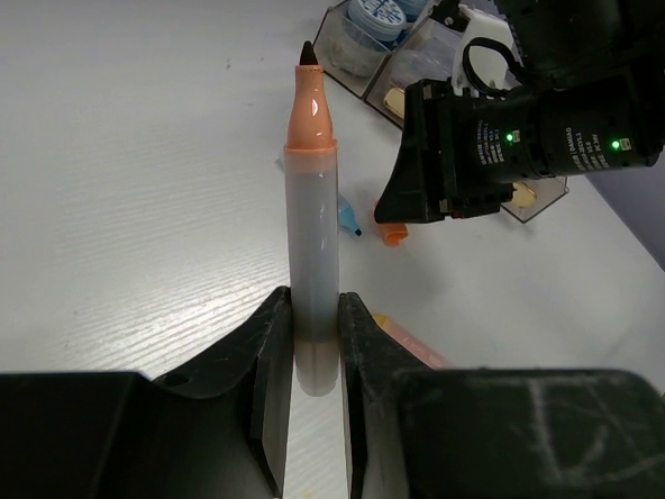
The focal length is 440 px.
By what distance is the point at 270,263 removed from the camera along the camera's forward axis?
1.117 ft

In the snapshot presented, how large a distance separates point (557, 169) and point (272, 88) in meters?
0.293

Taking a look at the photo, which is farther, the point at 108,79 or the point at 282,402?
the point at 108,79

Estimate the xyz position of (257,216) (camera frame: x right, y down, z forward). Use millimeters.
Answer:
(-61, -27, 358)

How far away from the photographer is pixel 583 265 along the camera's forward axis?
519 mm

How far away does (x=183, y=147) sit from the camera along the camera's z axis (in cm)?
36.2

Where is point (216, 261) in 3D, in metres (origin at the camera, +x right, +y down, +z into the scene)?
(-0.085, 0.009, 0.323)

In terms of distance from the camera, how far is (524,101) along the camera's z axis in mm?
268

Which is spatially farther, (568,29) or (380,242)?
(380,242)

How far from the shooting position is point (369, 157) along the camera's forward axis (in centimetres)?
45.4

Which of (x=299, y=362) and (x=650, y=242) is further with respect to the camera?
(x=650, y=242)

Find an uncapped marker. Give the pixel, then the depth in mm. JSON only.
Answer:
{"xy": [311, 200], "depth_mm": 116}

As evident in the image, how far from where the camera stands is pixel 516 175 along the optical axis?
0.943 feet

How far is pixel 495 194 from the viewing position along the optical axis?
1.072ft

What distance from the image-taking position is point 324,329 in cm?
12.7

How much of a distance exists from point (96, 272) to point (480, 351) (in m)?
0.309

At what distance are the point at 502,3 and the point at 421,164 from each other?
0.384 ft

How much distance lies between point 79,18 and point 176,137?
0.485 ft
